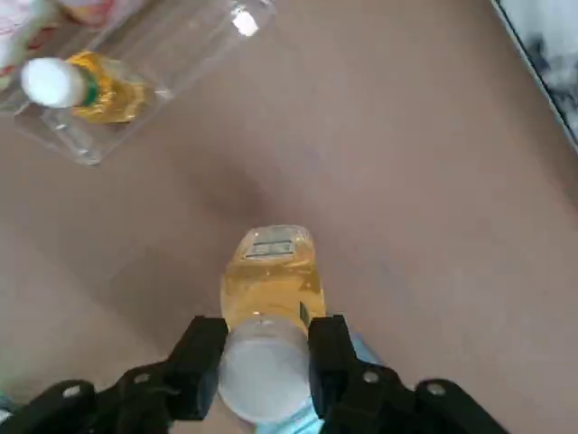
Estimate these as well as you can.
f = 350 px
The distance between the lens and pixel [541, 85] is 46 cm.
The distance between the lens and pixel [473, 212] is 51 cm.
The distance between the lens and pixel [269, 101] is 46 cm.
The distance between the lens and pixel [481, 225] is 52 cm.
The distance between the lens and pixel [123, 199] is 49 cm.
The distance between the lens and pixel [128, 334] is 55 cm.
